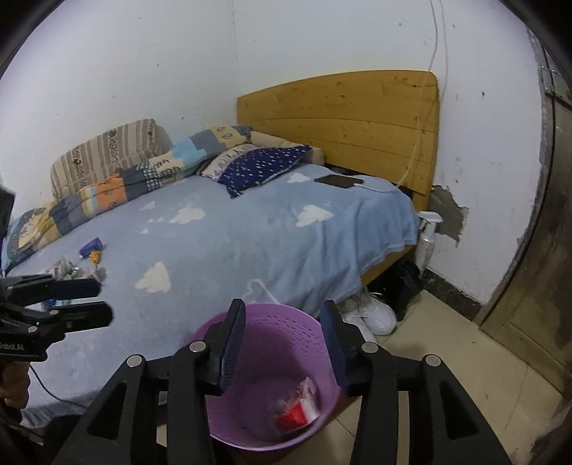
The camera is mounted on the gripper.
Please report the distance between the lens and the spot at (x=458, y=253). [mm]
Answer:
577 mm
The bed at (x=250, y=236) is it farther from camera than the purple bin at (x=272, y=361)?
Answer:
yes
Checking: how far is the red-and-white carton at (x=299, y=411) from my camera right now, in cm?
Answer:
28.9 cm
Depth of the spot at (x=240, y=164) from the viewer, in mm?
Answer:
821 mm
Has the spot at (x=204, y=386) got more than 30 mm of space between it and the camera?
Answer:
yes
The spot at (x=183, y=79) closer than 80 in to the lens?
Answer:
yes
